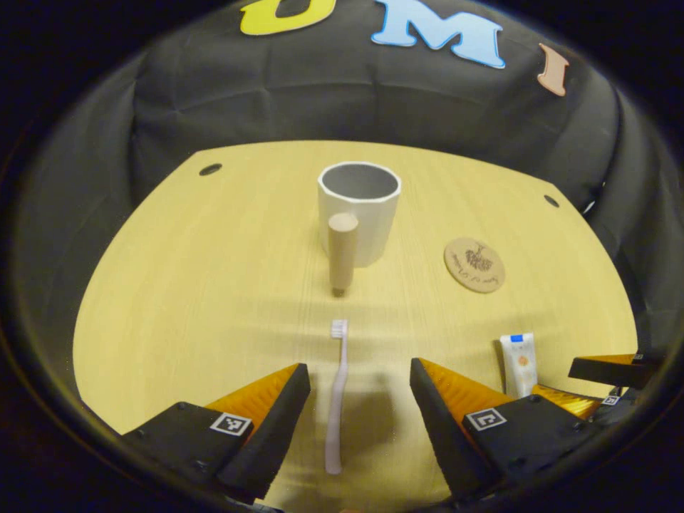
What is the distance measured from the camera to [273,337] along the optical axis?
19.9cm

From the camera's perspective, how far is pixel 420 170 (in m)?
0.43

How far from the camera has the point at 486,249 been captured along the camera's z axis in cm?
28.7

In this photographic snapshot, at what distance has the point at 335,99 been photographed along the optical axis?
47.1cm

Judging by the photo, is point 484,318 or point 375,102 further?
point 375,102

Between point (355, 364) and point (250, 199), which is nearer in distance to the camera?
point (355, 364)

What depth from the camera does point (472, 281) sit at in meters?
0.25

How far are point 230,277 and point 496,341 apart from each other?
12.49 inches

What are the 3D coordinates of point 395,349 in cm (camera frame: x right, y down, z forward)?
(5.0, 10.0, 19.6)

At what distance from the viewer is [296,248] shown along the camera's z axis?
276 millimetres

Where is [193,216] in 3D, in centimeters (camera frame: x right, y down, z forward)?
(-24.6, -7.6, 31.5)

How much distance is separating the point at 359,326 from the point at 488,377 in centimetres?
15.6

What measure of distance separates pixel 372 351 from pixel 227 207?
0.32m

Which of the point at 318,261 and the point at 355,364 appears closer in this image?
the point at 355,364

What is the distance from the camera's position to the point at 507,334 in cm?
20.0

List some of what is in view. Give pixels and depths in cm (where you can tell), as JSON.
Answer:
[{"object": "round coaster", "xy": [474, 264], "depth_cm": 26.8}, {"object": "wooden desktop", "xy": [193, 285], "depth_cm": 23.2}, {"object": "toothbrush", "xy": [336, 399], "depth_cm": 16.0}, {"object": "toothpaste", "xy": [519, 363], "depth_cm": 16.1}, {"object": "cup", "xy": [364, 218]}]

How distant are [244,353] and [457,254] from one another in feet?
0.94

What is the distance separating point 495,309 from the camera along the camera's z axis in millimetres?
224
